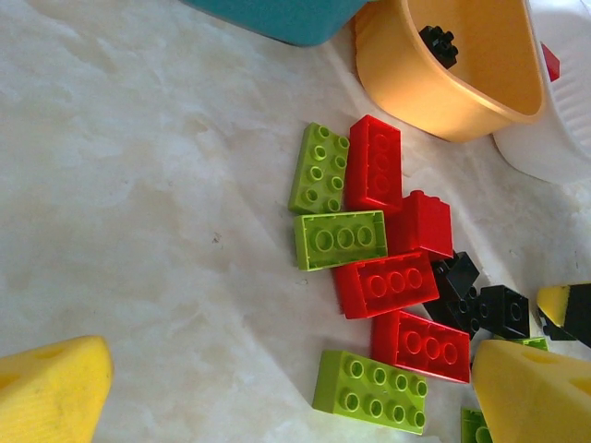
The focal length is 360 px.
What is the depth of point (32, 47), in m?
0.177
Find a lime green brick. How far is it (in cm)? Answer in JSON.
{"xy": [369, 392], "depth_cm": 19.4}
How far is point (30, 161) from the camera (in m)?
0.163
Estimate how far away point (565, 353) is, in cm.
32.7
